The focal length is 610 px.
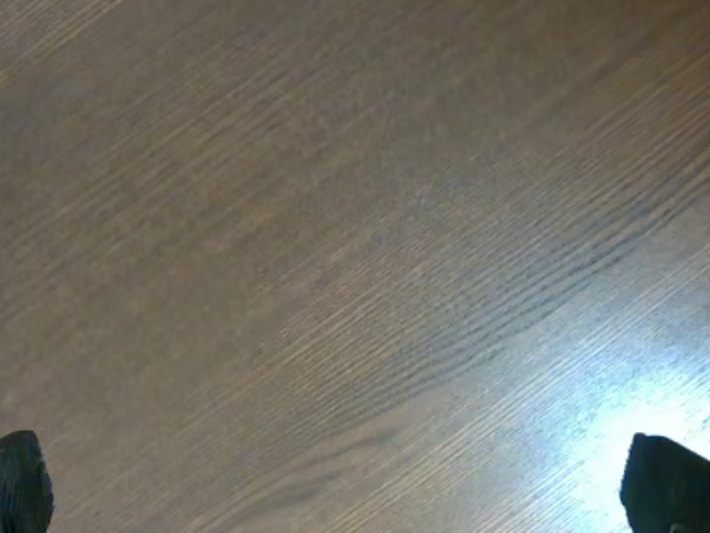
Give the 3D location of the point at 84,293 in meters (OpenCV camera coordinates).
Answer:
(-0.144, 0.014, 0.319)

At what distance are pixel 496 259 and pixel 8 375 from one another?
0.269m

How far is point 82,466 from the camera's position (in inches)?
12.60

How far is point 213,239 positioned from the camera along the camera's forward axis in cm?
32.4

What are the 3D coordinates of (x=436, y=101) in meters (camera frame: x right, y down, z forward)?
(0.045, -0.091, 0.332)

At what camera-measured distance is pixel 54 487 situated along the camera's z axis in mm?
319

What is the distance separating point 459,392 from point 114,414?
185 mm

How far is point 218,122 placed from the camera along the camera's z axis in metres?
0.323

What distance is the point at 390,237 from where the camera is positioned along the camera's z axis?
33.1 centimetres

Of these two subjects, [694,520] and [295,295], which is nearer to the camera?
[694,520]

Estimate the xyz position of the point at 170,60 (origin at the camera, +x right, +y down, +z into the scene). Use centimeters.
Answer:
(-10.0, -11.2, 32.1)

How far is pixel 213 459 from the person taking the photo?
32.5 centimetres

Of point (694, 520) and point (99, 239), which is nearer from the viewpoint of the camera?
point (694, 520)

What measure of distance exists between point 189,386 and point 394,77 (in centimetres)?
20.1

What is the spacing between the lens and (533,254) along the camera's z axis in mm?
337

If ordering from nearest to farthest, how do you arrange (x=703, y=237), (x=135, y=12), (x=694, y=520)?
(x=694, y=520) < (x=135, y=12) < (x=703, y=237)

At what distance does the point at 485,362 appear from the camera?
13.20 inches

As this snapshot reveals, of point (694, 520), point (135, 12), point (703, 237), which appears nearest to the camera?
point (694, 520)

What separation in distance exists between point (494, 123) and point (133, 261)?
21.1 centimetres

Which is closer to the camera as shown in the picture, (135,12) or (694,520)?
(694,520)

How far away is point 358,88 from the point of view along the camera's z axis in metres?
0.329

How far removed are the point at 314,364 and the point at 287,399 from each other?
2.3 centimetres

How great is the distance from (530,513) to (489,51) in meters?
0.256
